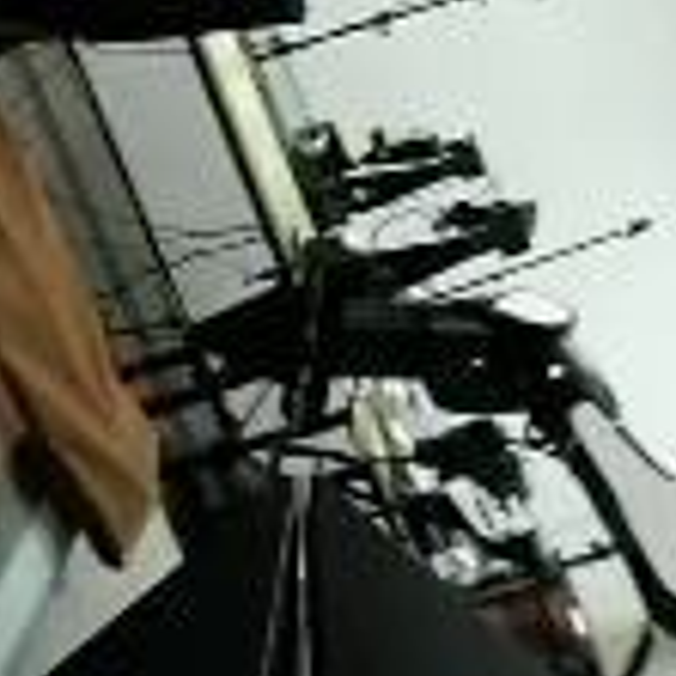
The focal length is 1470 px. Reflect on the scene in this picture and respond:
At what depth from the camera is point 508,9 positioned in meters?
4.295

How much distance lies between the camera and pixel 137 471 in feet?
3.582

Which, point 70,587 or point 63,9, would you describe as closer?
point 70,587

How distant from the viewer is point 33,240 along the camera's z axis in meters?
1.086

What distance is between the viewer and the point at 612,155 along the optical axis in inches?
175.08

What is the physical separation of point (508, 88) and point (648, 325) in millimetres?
886

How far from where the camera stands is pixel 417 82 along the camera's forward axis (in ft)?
14.299

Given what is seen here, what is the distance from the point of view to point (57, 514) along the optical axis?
1.014 m

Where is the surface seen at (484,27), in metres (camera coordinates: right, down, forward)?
(0.431, -0.918, 4.310)

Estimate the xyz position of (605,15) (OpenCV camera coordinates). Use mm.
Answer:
(788, -952, 4308)

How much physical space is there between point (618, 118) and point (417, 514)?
1974 mm

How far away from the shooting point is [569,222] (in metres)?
4.513

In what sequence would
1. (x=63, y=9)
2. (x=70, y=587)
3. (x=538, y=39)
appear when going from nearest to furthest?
(x=70, y=587), (x=63, y=9), (x=538, y=39)

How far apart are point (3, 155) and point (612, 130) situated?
3.544 metres

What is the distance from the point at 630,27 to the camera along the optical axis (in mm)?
4321

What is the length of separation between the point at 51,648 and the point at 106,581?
0.148m

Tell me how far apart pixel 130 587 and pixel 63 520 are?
116mm

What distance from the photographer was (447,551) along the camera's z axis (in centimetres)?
285.7

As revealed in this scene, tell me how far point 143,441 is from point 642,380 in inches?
146.62

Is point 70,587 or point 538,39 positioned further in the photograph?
point 538,39

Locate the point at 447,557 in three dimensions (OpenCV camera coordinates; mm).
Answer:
(214, 429, 2876)

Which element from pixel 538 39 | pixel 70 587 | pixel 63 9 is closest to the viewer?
pixel 70 587
